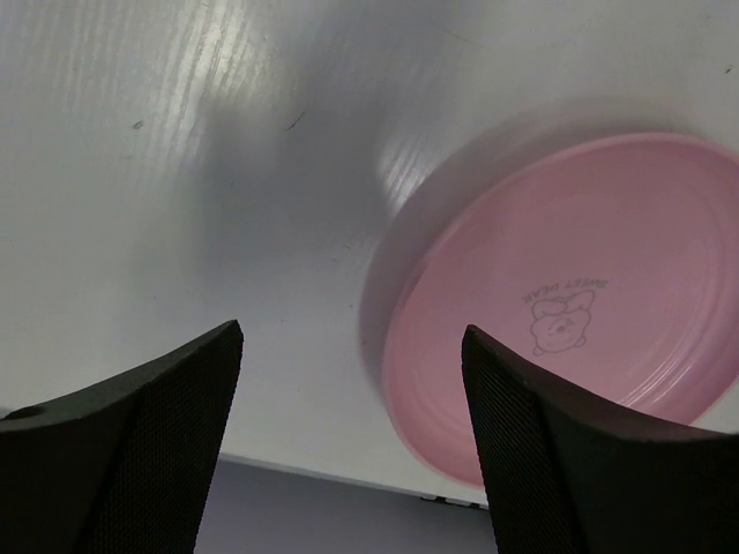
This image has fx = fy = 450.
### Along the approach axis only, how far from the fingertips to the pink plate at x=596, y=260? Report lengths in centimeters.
6.5cm.

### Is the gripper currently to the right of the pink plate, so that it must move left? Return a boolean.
False

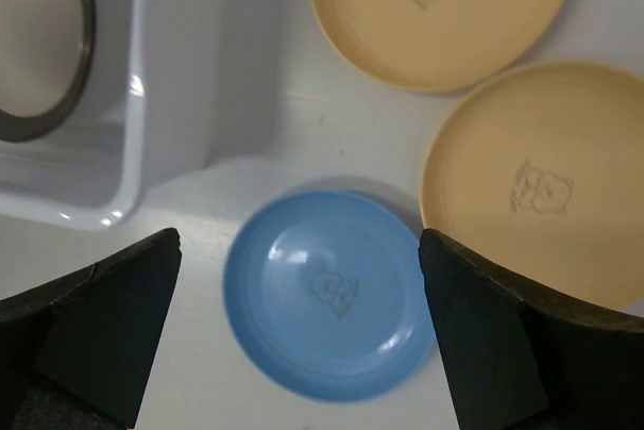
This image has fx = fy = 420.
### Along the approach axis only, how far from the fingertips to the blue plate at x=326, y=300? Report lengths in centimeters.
8.9cm.

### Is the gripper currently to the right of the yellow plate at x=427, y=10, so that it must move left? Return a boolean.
False

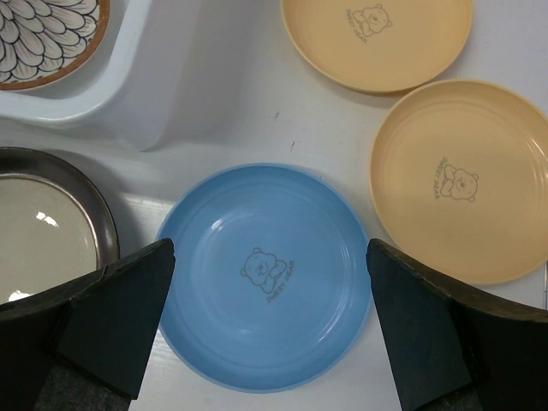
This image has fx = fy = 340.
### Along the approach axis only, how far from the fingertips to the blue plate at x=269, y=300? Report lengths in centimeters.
5.1cm.

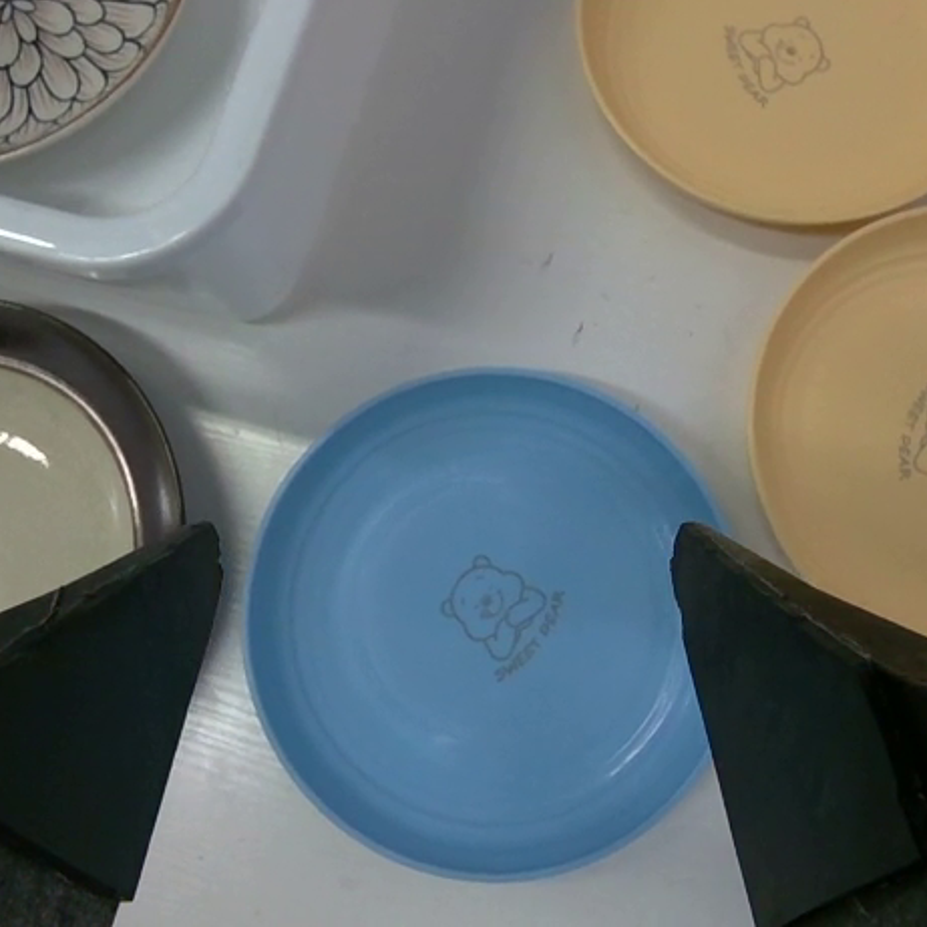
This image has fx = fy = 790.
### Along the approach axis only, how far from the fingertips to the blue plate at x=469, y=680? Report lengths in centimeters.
5.3cm.

